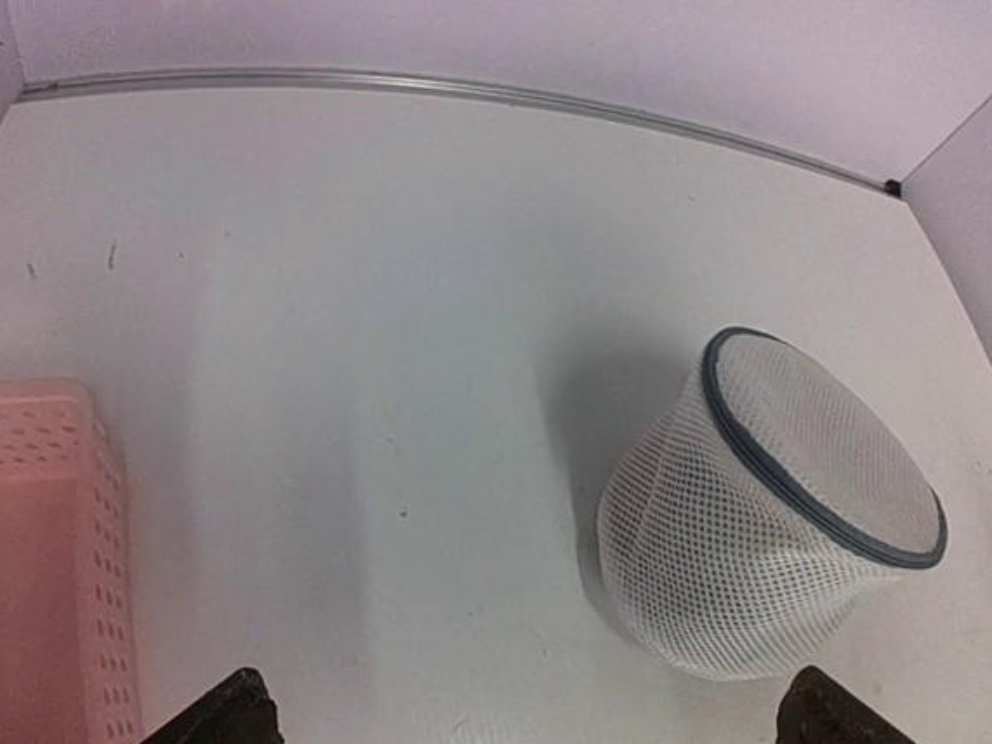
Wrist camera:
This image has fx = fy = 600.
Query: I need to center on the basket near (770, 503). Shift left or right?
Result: right
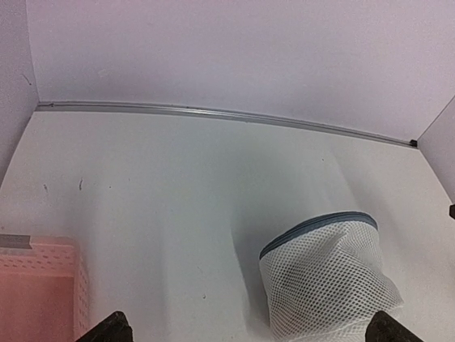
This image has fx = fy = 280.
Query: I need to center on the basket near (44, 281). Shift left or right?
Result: left
